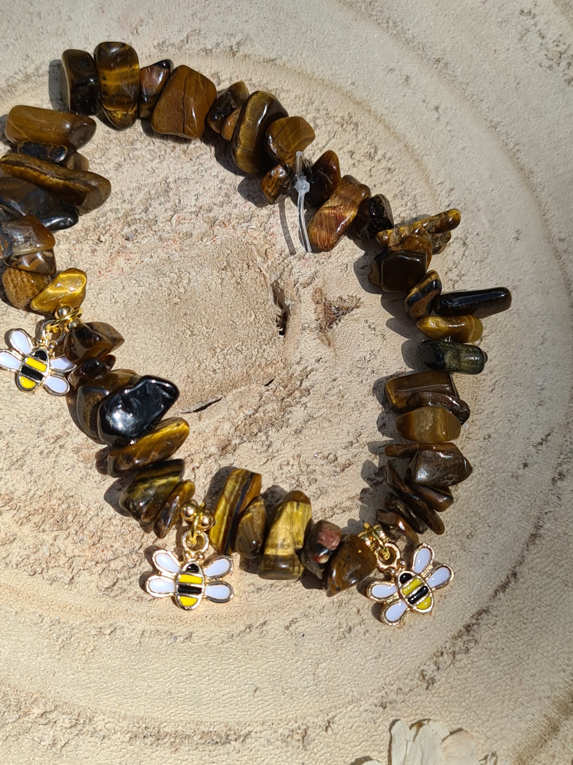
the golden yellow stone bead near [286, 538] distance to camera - 13 cm
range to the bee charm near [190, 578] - 12 cm
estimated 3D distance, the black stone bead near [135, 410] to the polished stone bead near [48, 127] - 5 cm
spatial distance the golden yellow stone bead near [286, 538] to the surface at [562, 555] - 4 cm
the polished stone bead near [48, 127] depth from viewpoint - 14 cm
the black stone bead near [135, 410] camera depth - 13 cm
